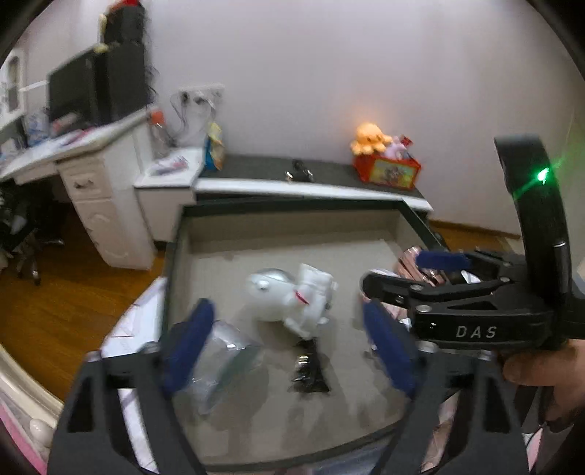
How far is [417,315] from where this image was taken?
8.6 centimetres

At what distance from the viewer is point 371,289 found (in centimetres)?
14.4

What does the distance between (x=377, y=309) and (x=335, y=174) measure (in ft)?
3.525

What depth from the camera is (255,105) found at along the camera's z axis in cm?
97.4

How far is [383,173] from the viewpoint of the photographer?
3.407ft

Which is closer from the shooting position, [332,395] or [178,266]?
[332,395]

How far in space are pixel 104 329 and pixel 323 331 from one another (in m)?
1.108

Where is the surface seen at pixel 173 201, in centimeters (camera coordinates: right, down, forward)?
(-50.6, -17.2, 90.9)

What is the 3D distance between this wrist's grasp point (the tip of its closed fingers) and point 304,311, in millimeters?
28

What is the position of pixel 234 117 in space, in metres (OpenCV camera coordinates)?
(-0.269, -0.632, 1.011)

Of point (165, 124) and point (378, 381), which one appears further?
point (165, 124)

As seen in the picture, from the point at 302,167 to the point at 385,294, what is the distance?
99.6cm

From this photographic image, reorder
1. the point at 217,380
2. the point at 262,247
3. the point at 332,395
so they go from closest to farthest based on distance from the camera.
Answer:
the point at 217,380
the point at 332,395
the point at 262,247

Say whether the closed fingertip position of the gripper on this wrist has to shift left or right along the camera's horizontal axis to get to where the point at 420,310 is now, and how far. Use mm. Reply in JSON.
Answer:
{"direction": "right", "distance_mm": 61}

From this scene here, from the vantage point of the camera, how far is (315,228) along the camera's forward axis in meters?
0.270

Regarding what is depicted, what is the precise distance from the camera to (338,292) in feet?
0.735

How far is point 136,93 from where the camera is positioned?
0.711 metres

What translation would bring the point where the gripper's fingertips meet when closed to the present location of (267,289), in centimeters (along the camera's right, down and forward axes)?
(-1.5, 0.2, 3.6)

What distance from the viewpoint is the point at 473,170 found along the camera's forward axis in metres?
1.206

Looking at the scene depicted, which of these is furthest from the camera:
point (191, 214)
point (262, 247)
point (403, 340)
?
point (262, 247)

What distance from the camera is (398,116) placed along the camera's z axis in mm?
1006

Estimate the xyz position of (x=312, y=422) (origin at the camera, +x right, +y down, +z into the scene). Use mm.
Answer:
(20, 141, 131)

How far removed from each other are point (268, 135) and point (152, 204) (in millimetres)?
678

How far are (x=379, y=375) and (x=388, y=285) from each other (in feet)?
0.322

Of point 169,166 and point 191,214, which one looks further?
point 169,166

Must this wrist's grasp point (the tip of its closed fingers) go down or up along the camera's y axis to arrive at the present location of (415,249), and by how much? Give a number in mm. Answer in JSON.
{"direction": "up", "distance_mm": 25}

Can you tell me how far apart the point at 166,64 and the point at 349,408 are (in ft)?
4.476
